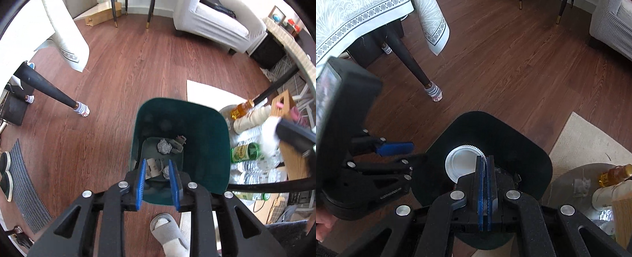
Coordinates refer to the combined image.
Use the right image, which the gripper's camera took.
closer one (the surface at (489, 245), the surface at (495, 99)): surface at (489, 245)
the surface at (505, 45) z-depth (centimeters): 82.8
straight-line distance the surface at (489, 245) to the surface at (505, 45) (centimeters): 86.5
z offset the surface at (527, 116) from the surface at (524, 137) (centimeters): 32.7
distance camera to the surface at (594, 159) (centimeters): 53.6
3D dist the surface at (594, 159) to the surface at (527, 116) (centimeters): 31.4
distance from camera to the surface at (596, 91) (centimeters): 66.0
